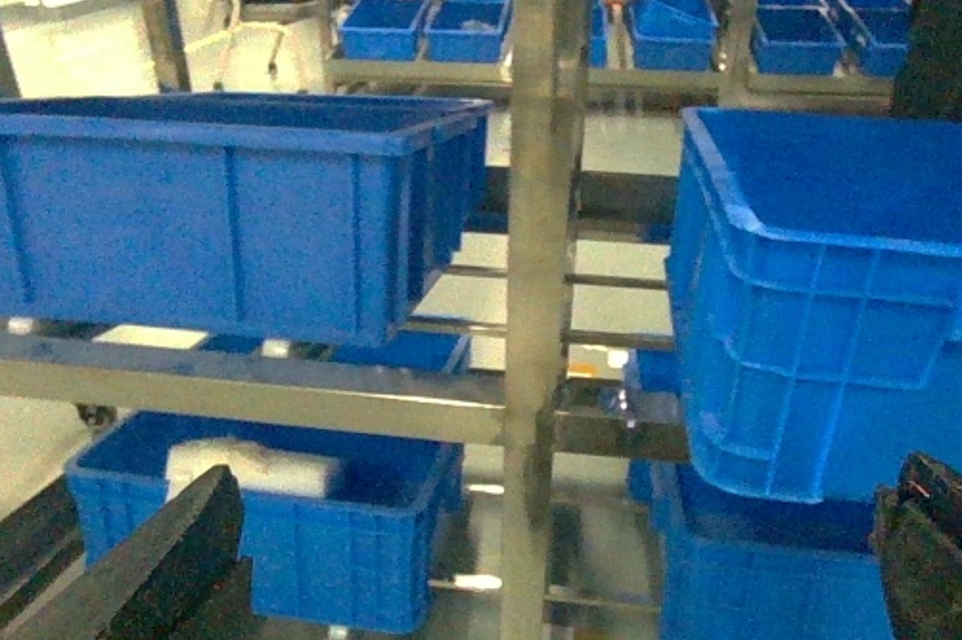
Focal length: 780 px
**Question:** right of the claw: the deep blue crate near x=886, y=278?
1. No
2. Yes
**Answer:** 2. Yes

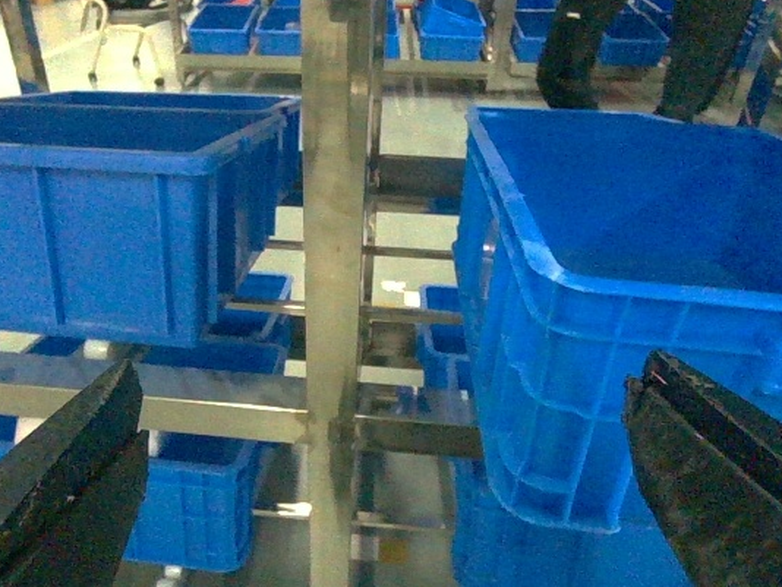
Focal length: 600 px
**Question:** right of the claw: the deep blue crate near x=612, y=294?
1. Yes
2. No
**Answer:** 1. Yes

